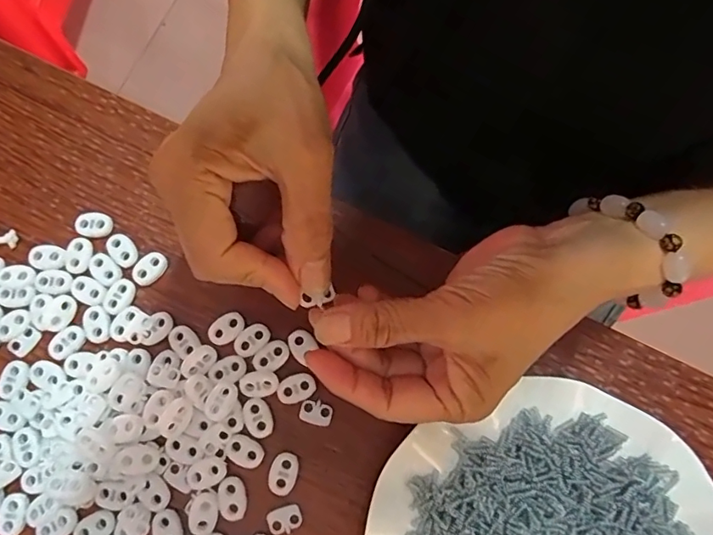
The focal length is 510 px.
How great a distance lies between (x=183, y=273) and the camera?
31.4 cm

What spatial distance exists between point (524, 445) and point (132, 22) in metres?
1.02

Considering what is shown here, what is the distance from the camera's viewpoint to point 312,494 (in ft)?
0.94

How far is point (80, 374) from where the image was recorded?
0.954 ft

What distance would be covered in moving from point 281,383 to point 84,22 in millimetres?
950

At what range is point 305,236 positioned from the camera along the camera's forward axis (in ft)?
0.71

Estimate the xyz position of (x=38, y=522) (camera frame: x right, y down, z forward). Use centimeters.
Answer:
(-17.6, 14.1, 27.4)

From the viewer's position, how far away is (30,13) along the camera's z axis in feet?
2.53

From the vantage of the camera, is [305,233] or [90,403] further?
[90,403]

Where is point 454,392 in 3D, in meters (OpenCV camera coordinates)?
(0.044, 0.057, 0.233)

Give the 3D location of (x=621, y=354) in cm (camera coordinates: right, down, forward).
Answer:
(16.0, 5.3, 31.6)

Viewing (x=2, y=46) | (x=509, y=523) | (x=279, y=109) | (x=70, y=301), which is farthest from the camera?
(x=2, y=46)

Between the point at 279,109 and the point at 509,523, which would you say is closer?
the point at 279,109

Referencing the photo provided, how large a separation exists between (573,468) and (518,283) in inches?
5.29

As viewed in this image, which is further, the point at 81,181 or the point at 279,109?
the point at 81,181

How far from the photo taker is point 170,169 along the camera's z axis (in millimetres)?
201

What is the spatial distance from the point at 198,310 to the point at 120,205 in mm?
89

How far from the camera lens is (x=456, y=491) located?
0.911ft

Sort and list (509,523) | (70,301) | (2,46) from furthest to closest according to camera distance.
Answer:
(2,46), (70,301), (509,523)

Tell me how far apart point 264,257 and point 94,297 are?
15.1 cm

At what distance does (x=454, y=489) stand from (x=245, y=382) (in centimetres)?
13.0

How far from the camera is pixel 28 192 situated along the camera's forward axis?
0.33 metres

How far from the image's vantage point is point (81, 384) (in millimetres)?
290
